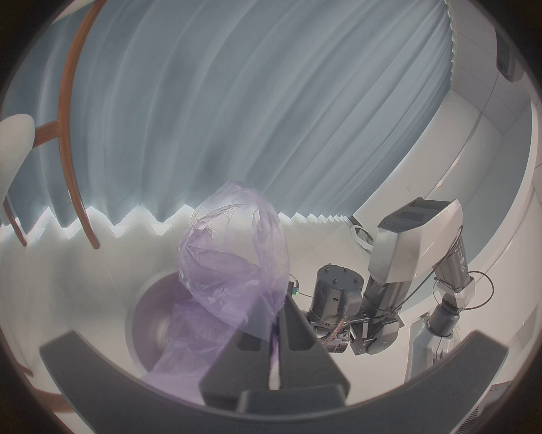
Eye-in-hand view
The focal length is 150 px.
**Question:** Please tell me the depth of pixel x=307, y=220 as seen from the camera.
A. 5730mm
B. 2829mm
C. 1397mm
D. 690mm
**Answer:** C

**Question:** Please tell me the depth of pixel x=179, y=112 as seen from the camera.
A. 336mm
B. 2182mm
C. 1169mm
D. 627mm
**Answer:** A

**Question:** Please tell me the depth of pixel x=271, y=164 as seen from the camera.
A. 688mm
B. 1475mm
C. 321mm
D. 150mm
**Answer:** A

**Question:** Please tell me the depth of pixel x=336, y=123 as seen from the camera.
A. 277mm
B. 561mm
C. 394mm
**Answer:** B

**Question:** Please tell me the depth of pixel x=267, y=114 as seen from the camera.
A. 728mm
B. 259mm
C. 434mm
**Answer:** C

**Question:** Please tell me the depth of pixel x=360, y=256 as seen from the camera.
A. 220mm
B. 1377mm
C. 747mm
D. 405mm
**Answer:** B

